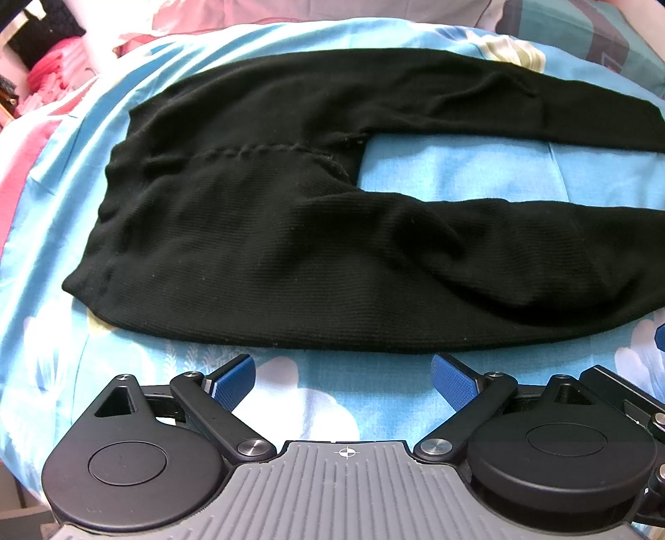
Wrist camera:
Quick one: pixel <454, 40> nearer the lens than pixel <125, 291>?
No.
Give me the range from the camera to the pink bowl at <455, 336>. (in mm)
Not in this picture.
